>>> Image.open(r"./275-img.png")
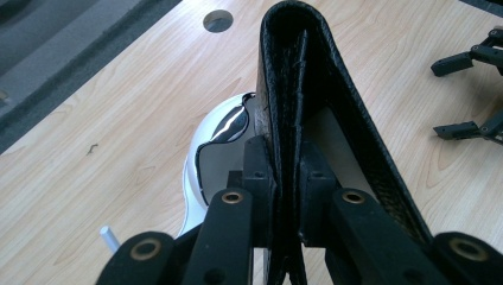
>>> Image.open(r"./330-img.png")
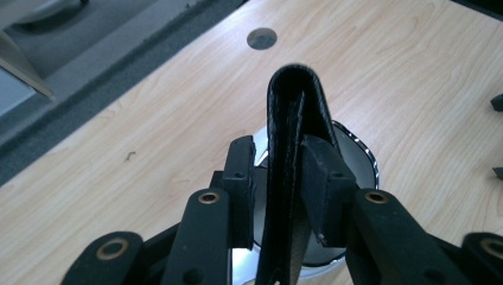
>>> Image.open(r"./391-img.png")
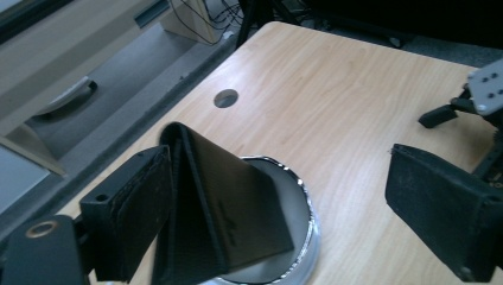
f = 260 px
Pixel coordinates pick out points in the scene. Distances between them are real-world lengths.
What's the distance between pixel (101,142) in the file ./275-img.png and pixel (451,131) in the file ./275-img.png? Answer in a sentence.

Measured in 3D, the distance from pixel (101,142) in the file ./275-img.png to pixel (451,131) in the file ./275-img.png is 17.3 in.

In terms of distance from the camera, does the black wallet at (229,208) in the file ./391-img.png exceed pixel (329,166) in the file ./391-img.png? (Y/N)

N

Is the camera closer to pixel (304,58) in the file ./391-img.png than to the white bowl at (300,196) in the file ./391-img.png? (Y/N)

N

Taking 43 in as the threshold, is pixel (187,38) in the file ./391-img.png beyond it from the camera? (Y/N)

Y

